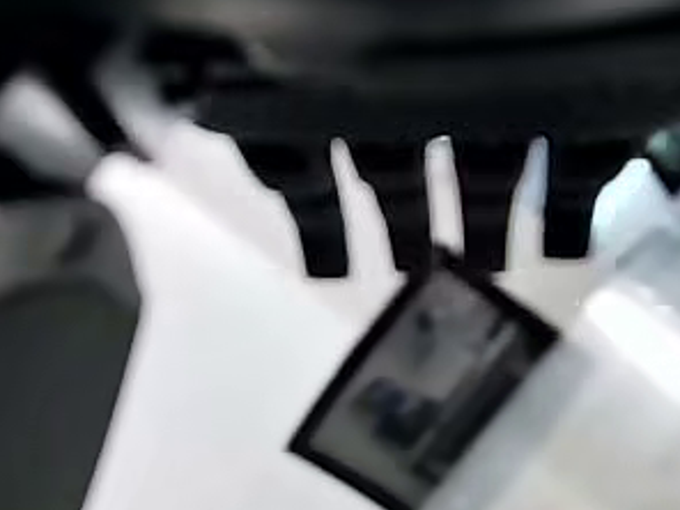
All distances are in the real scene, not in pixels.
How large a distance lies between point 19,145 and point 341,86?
0.102 ft

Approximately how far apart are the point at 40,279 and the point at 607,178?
71 millimetres

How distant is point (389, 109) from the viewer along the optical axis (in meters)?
0.07

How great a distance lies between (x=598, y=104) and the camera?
0.07 metres

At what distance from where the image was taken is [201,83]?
74 millimetres

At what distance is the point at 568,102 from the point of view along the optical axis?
0.217 feet

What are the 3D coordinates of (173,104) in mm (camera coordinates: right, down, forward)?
(-16, -15, 75)

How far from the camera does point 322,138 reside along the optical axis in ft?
0.26

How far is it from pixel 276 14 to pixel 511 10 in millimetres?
18

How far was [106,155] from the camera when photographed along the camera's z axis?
0.08m

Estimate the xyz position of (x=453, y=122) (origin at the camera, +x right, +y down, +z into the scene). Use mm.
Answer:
(12, -14, 71)

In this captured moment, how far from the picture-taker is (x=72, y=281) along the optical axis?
71mm

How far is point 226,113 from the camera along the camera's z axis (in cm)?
7.7

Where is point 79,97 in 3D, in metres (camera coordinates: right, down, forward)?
(-0.023, -0.014, 0.070)

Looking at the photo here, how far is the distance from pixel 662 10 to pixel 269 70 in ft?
0.11

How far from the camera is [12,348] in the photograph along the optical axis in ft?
0.23
